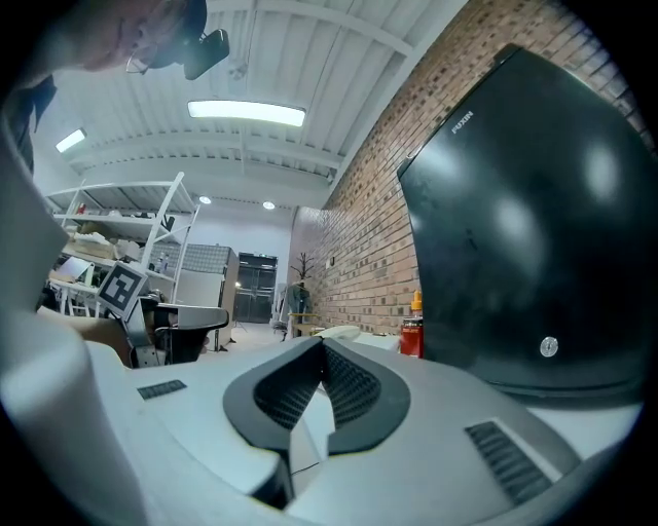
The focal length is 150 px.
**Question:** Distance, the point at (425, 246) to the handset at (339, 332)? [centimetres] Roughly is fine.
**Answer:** 28 centimetres

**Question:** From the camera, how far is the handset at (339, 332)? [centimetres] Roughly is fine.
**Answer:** 36 centimetres

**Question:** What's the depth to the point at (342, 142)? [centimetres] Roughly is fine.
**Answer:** 177 centimetres

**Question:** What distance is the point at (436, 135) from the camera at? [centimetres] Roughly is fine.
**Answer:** 22 centimetres

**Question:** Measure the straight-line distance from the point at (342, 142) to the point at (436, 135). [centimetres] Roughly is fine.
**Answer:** 205 centimetres

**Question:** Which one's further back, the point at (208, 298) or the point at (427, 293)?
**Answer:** The point at (208, 298)

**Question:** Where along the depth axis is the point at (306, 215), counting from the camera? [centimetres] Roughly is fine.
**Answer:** 384 centimetres

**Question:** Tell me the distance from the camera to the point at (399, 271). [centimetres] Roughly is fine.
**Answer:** 82 centimetres

